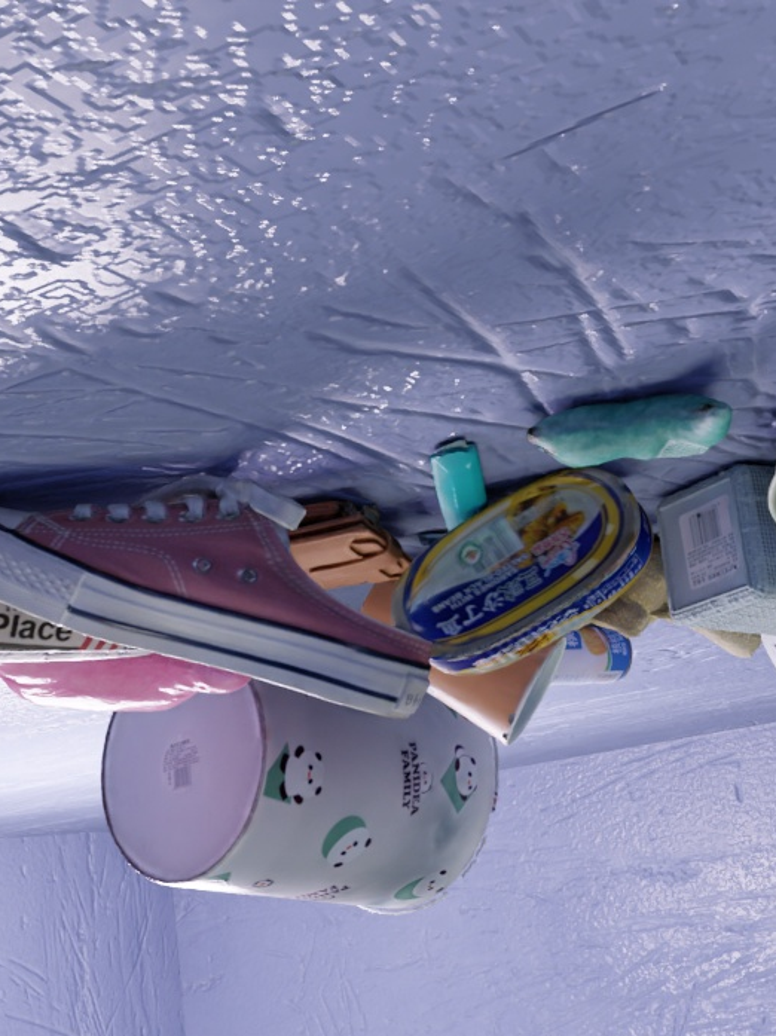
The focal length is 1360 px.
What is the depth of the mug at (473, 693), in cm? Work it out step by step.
Opposite edges: (361, 612), (550, 684)
Actual span ≈ 13.0 cm
Span in the image = √((550 - 361)² + (684 - 612)²) = 202 px
Depth = focal length · actual span / span in the image = 1360 · 13.0 / 202 = 87.5 cm
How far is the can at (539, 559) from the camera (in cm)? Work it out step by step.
Opposite edges: (407, 630), (632, 493)
Actual span ≈ 14.3 cm
Span in the image = √((632 - 407)² + (630 - 493)²) = 263 px
Depth = focal length · actual span / span in the image = 1360 · 14.3 / 263 = 73.9 cm
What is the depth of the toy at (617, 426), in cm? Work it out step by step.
Opposite edges: (528, 437), (732, 417)
Actual span ≈ 9.5 cm
Span in the image = √((732 - 528)² + (437 - 417)²) = 205 px
Depth = focal length · actual span / span in the image = 1360 · 9.5 / 205 = 63.0 cm
